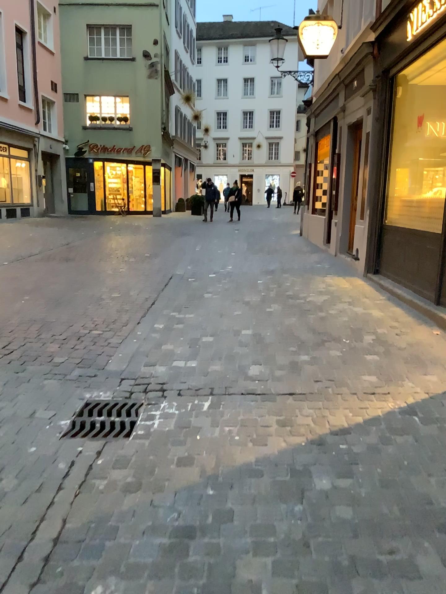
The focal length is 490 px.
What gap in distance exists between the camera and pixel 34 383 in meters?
3.23

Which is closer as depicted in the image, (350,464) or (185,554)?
(185,554)

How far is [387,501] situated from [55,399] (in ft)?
6.49

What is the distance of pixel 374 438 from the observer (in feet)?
8.20

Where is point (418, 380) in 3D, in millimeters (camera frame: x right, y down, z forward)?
(1294, 595, 3256)

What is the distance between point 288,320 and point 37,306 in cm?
250

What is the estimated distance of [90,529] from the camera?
6.10 feet

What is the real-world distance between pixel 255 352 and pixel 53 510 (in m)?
2.15

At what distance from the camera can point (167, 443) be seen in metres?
2.49

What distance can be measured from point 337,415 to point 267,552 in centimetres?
116

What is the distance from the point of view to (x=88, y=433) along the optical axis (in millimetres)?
2600

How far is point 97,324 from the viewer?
4.55 m

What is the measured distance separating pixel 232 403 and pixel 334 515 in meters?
1.11

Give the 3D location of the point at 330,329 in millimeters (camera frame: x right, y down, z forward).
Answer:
(965, 350, 4418)

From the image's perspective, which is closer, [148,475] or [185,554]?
[185,554]

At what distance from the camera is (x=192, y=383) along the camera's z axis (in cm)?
330

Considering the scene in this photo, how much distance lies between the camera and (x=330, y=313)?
4949mm

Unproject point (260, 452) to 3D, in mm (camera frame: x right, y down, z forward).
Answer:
(185, 785, 2389)

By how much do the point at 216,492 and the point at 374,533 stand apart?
0.64 metres

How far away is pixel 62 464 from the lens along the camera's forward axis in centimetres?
231
